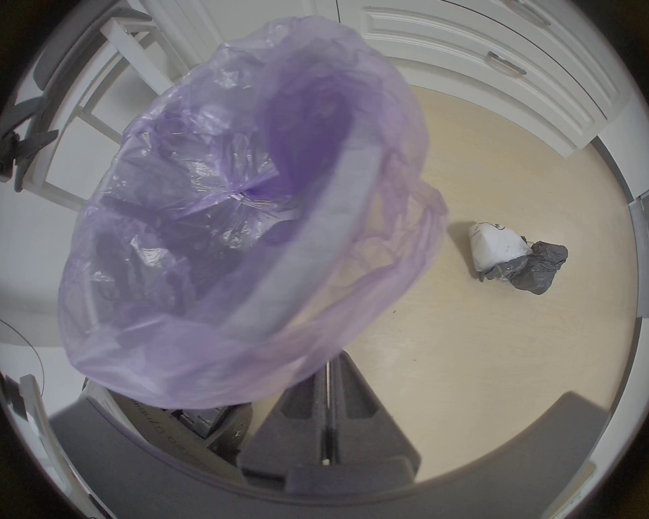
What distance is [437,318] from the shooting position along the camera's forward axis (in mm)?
241

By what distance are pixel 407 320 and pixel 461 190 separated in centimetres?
26.0

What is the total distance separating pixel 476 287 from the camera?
0.236 m

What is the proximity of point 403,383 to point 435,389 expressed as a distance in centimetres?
6.1

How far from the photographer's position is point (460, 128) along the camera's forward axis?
0.284 m

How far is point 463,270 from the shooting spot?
0.244 m

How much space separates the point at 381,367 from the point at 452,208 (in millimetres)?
296

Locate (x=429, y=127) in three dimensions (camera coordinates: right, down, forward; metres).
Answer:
(0.233, -0.295, 0.296)

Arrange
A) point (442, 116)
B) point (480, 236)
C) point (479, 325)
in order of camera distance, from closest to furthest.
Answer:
1. point (480, 236)
2. point (479, 325)
3. point (442, 116)

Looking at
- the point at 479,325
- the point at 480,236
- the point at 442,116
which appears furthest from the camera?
the point at 442,116

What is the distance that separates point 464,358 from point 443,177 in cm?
32.5

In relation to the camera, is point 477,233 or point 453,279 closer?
point 477,233

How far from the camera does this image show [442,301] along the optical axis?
24.3 centimetres

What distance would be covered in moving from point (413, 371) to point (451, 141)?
0.457 meters

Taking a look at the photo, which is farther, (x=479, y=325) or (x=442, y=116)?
(x=442, y=116)

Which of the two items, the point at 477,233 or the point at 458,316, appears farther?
the point at 458,316

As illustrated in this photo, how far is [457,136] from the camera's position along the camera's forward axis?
28.2 centimetres

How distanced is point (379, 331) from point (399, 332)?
0.103 ft

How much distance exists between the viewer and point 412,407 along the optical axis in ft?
0.723

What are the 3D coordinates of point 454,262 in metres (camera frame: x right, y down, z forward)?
(0.214, 0.004, 0.249)

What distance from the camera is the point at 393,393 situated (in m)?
0.231

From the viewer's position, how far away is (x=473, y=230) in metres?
0.215

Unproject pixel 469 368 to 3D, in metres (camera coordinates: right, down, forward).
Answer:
(0.248, 0.184, 0.215)
